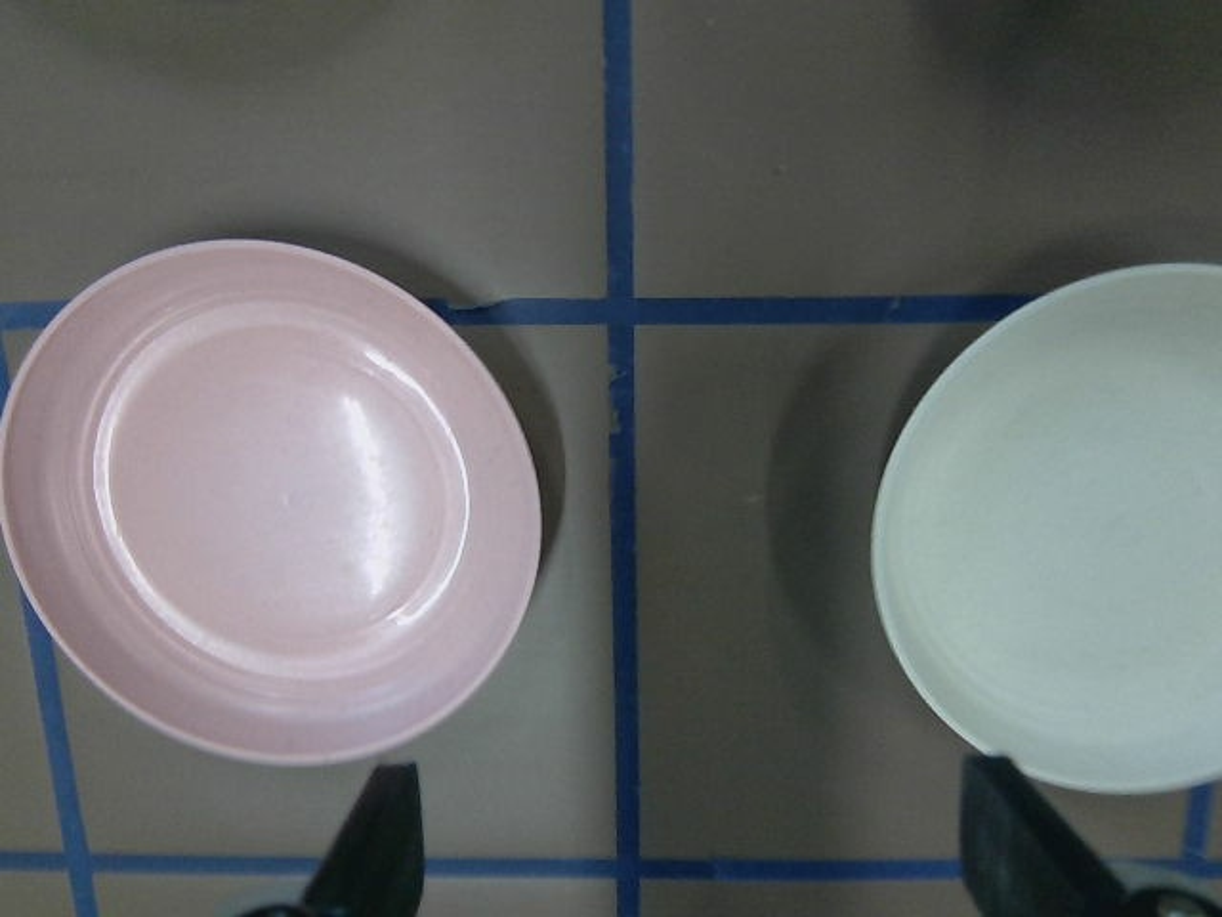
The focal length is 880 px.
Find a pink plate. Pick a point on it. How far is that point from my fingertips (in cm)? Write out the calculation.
Where the fingertips would meet: pixel (684, 778), depth ≈ 16.0 cm
Pink plate: pixel (270, 472), depth ≈ 33.1 cm
Ahead = object depth - fingertip depth = 33.1 - 16.0 = 17.1 cm
Right of the fingertips ≈ -14.3 cm
Down from the fingertips ≈ -5.2 cm
Distance = sqrt(ahead^2 + right^2 + down^2) = sqrt(17.1^2 + (-14.3)^2 + (-5.2)^2) = 22.9 cm
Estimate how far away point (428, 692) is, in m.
0.346
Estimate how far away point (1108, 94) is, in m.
0.295
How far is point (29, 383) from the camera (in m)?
0.315
